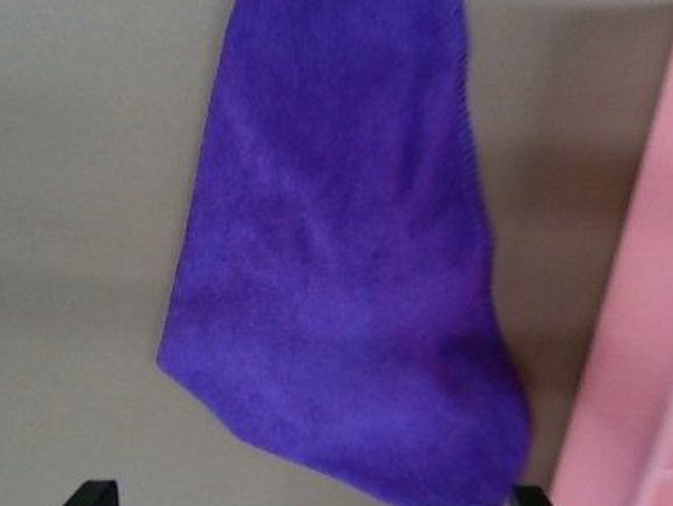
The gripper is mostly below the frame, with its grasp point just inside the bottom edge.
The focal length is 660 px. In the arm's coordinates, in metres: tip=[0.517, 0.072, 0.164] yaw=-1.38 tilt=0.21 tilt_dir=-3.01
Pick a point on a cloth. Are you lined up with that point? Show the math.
Cloth: pixel (345, 274)
Spot straight below the gripper: (342, 273)
Error right in the image ≈ 0.002 m
Error up in the image ≈ 0.000 m
Image right, in the arm's axes = (cos(yaw), sin(yaw)) = (cos(-1.38), sin(-1.38)) = (0.190, -0.982)
Image up, in the arm's axes = (-sin(yaw), cos(yaw)) = (0.982, 0.190)
Move = error right × image right + error up × image up = 0.002 × (0.190, -0.982) + 0.000 × (0.982, 0.190) = (0.000, -0.002) m
Target = tip + move = (0.517, 0.072) + (0.000, -0.002) = (0.517, 0.070) m
Distance to move = √(0.000² + (-0.002)²) = 0.002 m
Lined up (within 0.02 m)? 0.002 < 0.02, so yes
